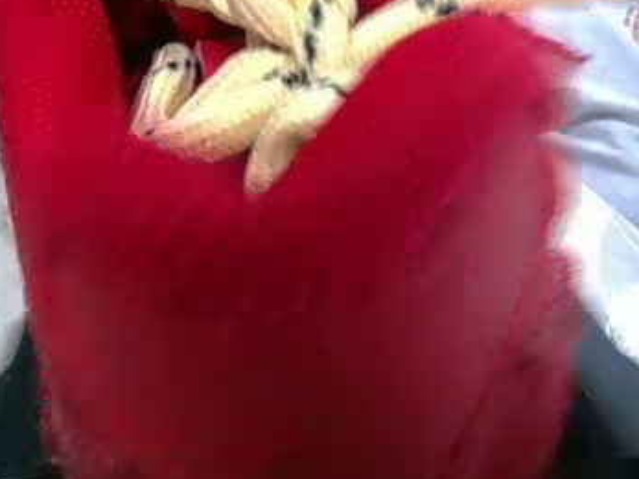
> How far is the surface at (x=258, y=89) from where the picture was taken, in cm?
That's 6.4 cm.
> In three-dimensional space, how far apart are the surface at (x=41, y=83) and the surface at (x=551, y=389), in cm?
Looks like 5.3 cm.
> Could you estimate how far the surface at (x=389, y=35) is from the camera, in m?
Looks like 0.063 m.
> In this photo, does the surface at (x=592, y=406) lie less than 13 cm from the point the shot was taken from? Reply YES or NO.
YES.
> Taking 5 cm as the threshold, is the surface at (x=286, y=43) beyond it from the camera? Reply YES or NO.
YES.
